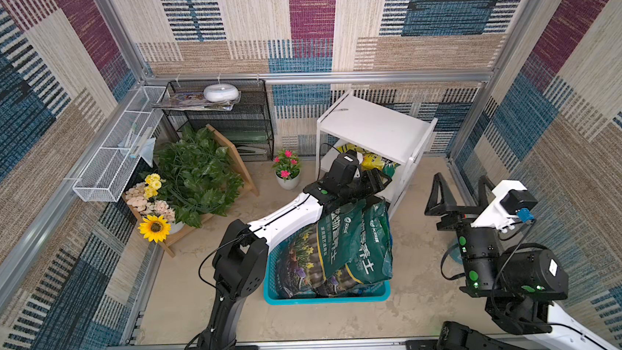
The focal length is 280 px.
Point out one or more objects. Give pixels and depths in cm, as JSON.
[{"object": "pink flowers white pot", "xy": [287, 168], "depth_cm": 100.8}, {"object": "white round device", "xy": [215, 92], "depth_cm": 88.5}, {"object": "green leafy plant", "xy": [197, 175], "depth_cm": 86.2}, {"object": "black wire shelf", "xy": [234, 108], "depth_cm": 85.1}, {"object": "wooden plant stand", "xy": [248, 182], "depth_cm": 102.5}, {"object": "magazine on black shelf", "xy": [193, 101], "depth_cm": 90.6}]
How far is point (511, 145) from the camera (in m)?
0.91
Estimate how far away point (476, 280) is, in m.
0.45
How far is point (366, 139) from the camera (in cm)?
80.1
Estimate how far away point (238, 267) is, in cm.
53.2
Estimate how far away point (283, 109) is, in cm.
108.5
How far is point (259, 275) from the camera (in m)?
0.54
